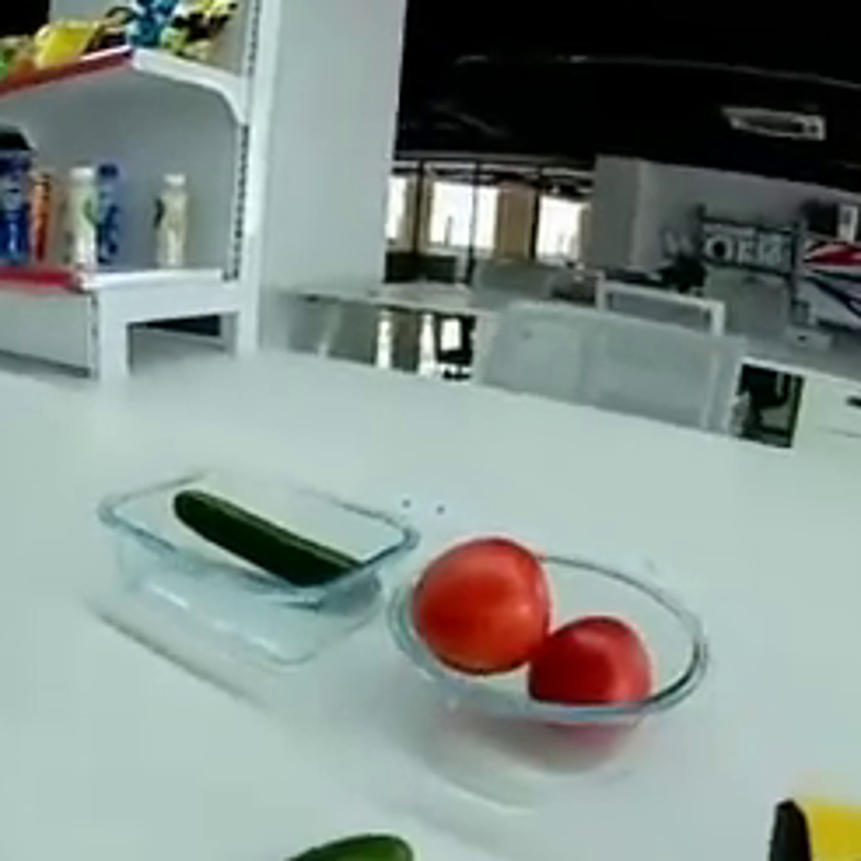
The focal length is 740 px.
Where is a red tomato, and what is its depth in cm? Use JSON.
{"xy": [481, 596], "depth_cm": 35.3}
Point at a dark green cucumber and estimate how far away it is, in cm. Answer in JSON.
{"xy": [239, 533], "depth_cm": 51.2}
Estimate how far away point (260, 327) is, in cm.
307.8
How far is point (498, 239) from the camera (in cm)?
679.9
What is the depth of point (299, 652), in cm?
43.5
